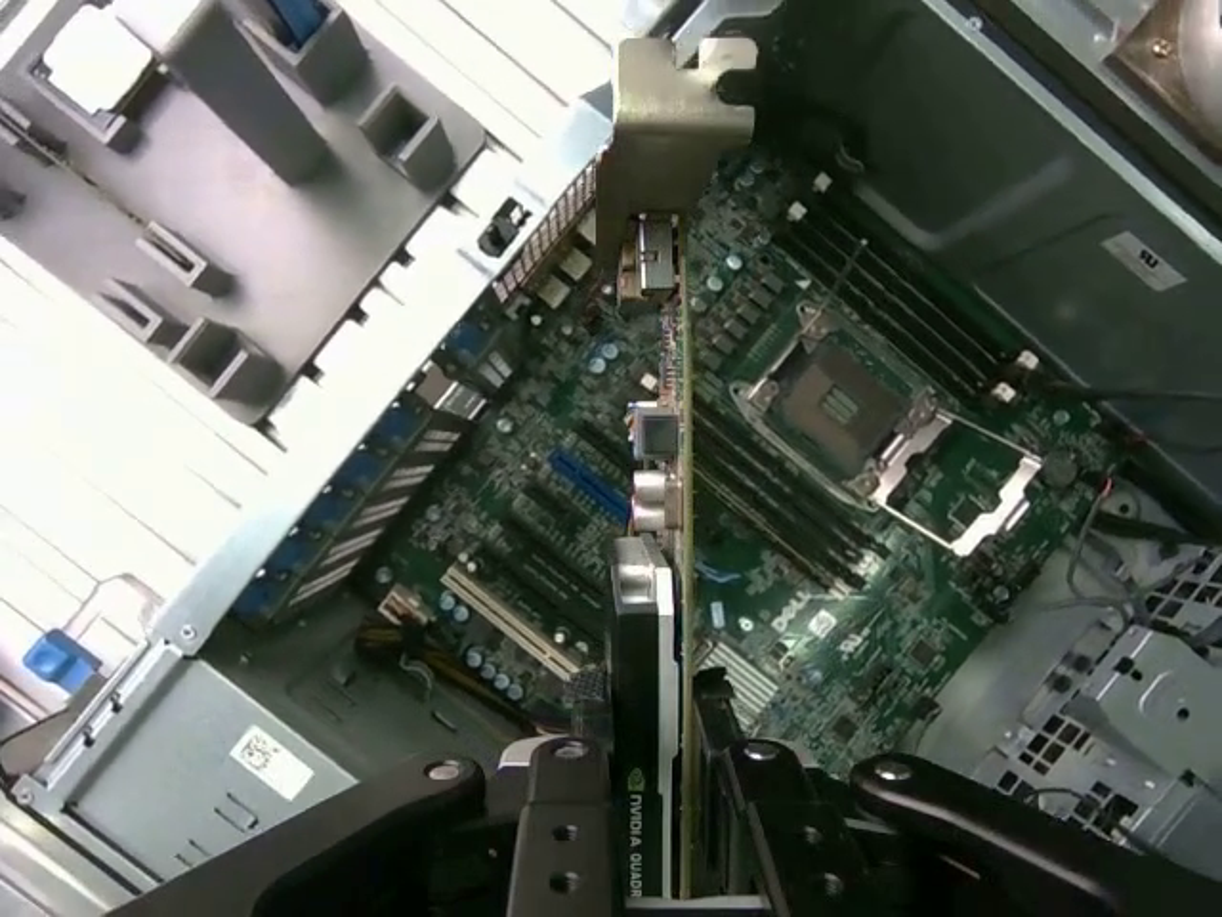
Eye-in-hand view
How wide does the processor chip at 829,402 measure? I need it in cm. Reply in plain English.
The processor chip at 829,402 measures 4.7 centimetres across.

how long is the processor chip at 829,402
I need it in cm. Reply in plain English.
Lengthwise, the processor chip at 829,402 comes in at around 6.7 centimetres.

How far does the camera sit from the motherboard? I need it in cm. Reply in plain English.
The camera's distance to the motherboard comes out to 39.1 centimetres.

